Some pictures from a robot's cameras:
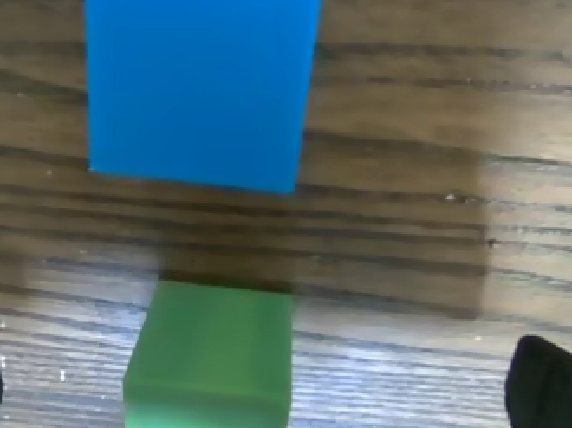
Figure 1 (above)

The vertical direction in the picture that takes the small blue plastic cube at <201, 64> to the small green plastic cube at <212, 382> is down.
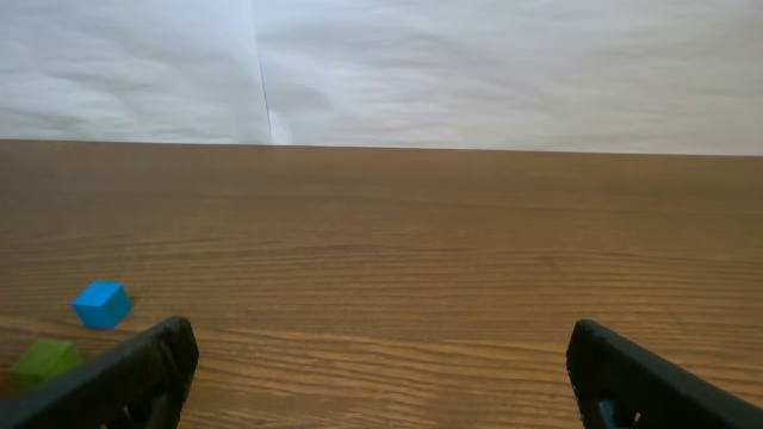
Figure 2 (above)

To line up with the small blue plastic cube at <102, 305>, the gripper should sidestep left.
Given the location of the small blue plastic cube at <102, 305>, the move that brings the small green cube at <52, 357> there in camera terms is 0 cm to the right, 2 cm up and 5 cm forward.
